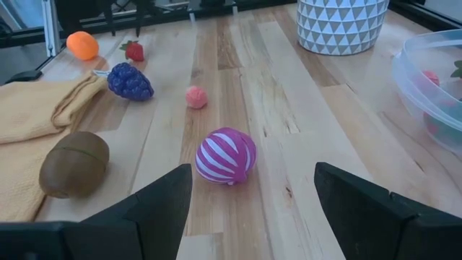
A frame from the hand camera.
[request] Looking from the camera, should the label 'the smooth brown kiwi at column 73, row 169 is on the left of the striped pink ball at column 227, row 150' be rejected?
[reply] no
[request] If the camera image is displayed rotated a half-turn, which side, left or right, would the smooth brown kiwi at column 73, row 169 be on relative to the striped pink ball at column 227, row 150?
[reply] right
